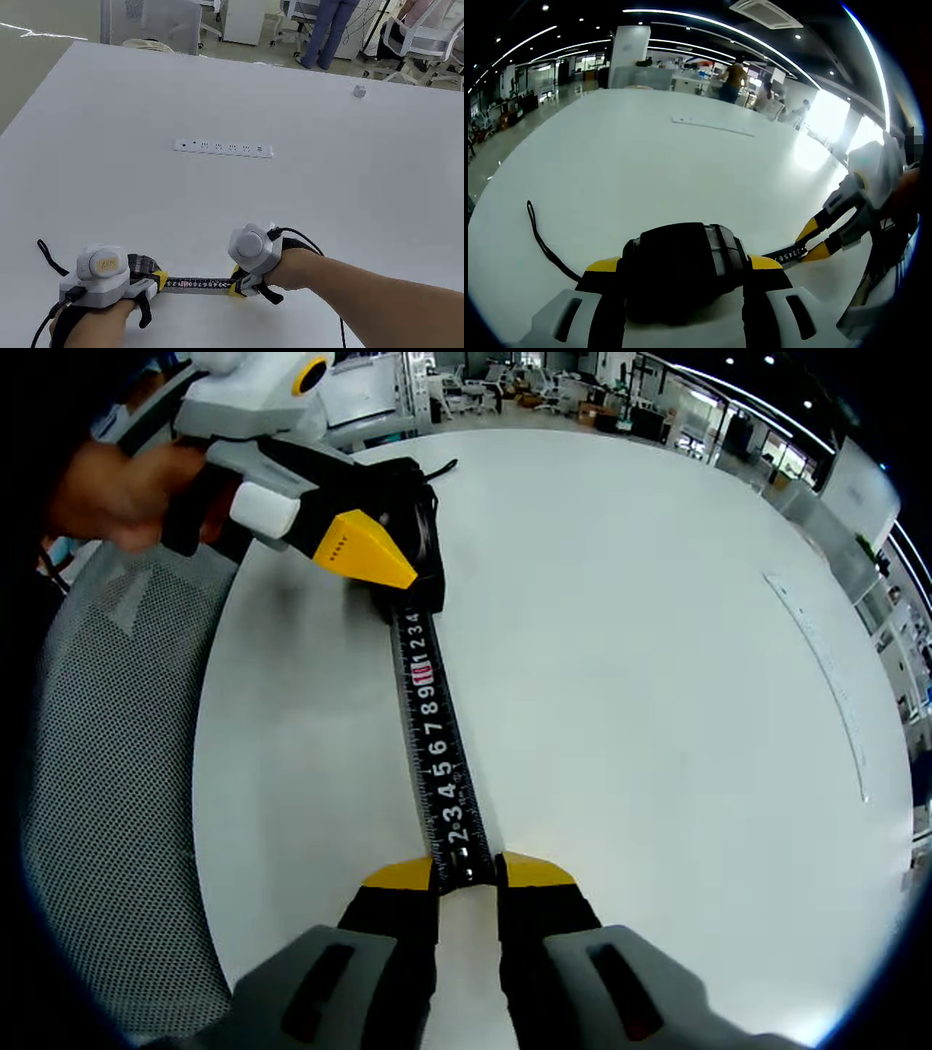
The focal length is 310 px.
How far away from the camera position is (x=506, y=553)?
0.206m

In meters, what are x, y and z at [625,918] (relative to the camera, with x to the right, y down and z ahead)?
(0.074, 0.100, 0.110)

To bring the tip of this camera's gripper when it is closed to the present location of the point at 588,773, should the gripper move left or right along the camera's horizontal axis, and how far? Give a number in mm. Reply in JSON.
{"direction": "right", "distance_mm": 53}

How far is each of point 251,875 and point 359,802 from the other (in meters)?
0.085

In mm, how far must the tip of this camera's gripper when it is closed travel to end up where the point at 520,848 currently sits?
18

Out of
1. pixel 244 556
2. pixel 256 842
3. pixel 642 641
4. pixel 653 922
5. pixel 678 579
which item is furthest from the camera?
pixel 244 556

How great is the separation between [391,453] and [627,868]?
21.50 inches

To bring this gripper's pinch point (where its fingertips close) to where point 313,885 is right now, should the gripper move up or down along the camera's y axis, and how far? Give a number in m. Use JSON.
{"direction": "down", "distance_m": 0.025}

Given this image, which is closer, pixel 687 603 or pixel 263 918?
pixel 263 918

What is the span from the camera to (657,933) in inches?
4.07

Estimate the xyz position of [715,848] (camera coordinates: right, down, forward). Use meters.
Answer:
(0.136, 0.076, 0.118)

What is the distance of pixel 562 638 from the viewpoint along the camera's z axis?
0.566 ft

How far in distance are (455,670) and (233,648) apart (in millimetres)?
182

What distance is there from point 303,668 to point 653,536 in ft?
1.051

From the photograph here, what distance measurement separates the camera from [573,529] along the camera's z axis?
220 millimetres

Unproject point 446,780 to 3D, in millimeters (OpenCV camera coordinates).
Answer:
(-10, 28, 125)

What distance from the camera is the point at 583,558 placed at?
0.204m

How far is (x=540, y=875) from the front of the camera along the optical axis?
8.8cm

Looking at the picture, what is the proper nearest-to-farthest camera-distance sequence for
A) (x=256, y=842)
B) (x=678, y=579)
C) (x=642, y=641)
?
(x=256, y=842), (x=642, y=641), (x=678, y=579)

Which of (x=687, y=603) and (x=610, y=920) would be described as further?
(x=687, y=603)

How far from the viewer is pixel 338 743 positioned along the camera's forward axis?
151 millimetres

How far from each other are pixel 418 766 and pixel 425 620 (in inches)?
3.20

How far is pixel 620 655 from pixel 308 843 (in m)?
0.203

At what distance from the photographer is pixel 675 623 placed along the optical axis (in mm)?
178

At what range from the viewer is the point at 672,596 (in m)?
0.189

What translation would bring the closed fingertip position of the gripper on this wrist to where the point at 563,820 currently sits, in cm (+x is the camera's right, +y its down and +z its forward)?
(3.9, -1.1, 0.7)

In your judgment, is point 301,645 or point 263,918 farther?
point 301,645
